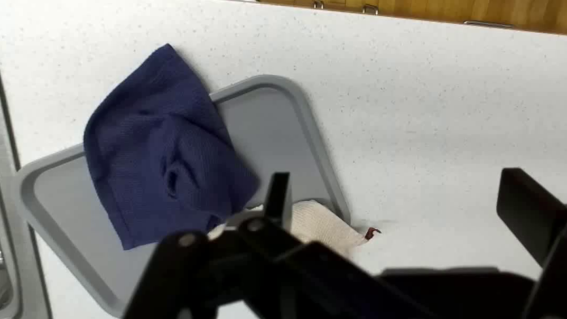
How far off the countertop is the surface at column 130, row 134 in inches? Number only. 1.0
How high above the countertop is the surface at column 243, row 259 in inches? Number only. 16.8
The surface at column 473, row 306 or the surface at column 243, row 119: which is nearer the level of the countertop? surface at column 243, row 119
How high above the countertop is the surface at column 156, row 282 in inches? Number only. 17.3
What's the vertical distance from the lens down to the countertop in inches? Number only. 20.3
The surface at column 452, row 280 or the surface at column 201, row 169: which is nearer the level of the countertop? surface at column 201, row 169
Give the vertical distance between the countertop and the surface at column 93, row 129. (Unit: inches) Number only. 1.1
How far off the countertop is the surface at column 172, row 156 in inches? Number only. 2.5
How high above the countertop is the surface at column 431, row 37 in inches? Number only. 0.0
